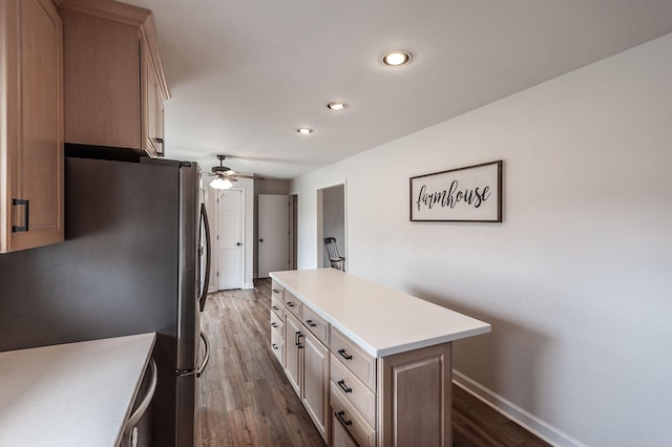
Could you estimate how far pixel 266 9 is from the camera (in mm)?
1235

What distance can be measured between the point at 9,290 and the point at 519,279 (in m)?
2.67

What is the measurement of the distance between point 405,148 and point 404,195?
49cm

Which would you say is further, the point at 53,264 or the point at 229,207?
the point at 229,207

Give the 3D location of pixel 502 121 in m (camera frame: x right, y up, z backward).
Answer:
(1.20, 0.74, -2.12)

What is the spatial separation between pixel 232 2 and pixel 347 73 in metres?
0.75

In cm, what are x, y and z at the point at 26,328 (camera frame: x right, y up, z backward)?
(-122, -42, -116)

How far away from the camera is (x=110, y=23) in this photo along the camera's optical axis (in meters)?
1.25

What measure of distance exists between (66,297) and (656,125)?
2.79 m

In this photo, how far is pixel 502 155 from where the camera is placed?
213 centimetres

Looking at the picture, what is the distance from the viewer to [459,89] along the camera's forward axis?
1.97m

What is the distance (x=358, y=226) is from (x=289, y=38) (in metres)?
2.75

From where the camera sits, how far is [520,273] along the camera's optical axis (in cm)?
201

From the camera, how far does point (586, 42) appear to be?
4.75 ft

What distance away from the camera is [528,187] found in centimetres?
196

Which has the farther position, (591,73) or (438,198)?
(438,198)

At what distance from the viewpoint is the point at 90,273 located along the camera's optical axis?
48.3 inches

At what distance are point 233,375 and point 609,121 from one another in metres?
3.27

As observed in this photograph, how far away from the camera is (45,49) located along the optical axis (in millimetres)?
1038

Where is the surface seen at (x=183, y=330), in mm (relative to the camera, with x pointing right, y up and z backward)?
(-701, -489, -1348)

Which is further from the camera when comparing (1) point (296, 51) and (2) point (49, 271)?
(1) point (296, 51)

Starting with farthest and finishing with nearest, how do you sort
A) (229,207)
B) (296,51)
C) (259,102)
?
(229,207), (259,102), (296,51)

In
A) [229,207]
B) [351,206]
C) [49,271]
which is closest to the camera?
[49,271]
